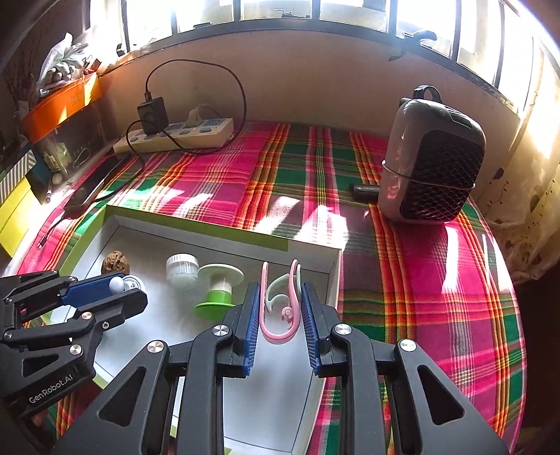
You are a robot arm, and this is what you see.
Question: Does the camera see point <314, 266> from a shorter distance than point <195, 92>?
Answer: yes

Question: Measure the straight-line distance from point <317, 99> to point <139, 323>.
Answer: Roughly 42.4 cm in a straight line.

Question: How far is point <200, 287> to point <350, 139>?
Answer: Estimated: 34.0 cm.

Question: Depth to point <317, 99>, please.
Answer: I'd say 34.0 cm.

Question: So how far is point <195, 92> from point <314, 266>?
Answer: approx 41.6 cm

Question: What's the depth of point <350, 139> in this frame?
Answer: That's 34.4 cm.

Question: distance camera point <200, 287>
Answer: I'd say 16.1 cm.

